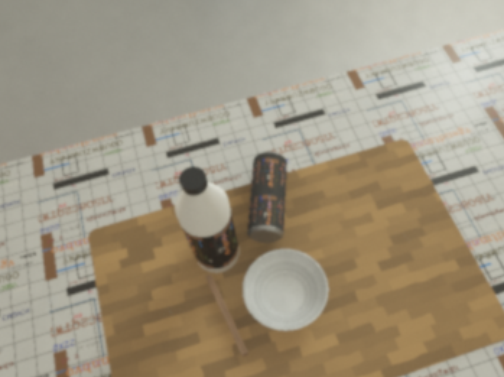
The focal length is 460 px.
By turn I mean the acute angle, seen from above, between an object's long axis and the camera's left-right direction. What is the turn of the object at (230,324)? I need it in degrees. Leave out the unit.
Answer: 65
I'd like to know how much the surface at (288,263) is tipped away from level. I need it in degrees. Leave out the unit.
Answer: 41
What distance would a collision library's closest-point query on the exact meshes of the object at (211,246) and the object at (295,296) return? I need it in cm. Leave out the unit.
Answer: 3.1
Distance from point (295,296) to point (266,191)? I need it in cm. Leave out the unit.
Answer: 15.7
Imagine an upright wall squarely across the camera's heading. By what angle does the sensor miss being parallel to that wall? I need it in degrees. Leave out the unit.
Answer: 59
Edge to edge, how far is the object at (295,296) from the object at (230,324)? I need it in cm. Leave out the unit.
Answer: 3.1
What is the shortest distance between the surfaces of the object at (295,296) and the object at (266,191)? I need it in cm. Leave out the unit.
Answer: 2.1
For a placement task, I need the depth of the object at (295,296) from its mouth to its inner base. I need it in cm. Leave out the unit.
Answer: 2.8
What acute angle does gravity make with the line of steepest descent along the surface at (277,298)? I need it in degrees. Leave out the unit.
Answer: 90
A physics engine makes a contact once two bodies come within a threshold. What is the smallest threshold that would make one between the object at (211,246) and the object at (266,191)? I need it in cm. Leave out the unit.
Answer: 1.7
